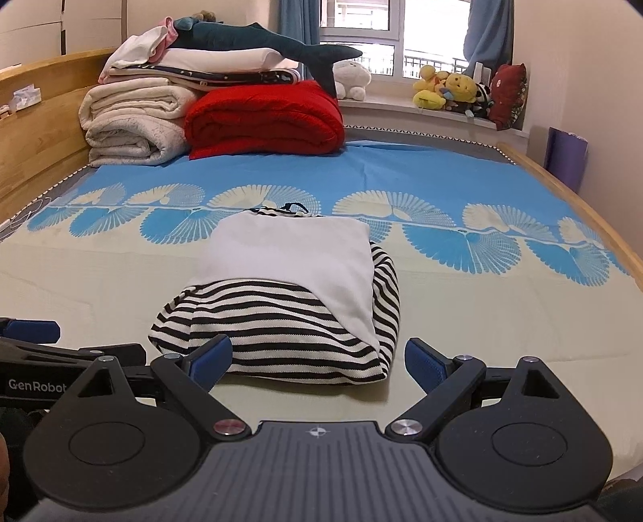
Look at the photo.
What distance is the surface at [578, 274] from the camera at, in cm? Somewhere near 46.4 centimeters.
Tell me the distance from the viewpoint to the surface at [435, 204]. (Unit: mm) The surface at [435, 204] sits about 691 millimeters away.
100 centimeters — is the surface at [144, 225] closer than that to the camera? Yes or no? yes
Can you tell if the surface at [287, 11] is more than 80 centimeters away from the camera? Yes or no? yes
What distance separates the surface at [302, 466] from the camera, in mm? Looks like 46 millimeters.
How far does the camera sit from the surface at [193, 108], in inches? The depth is 36.0 inches.
